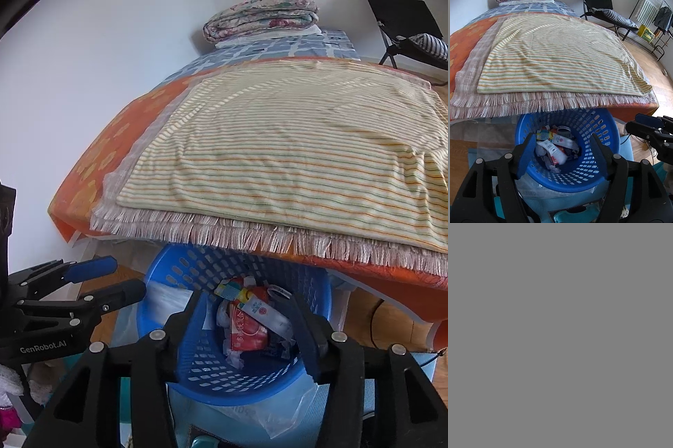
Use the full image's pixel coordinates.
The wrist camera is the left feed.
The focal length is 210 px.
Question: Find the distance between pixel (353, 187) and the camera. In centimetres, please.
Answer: 18.2 cm or so.

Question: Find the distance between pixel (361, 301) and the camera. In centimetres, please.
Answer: 36.8 cm or so.

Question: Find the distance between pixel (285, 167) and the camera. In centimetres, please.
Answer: 22.5 cm or so.

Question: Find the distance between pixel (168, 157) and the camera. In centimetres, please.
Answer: 31.9 cm or so.

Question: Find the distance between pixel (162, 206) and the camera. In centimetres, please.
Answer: 25.9 cm or so.

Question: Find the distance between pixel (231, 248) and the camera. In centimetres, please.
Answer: 20.2 cm or so.

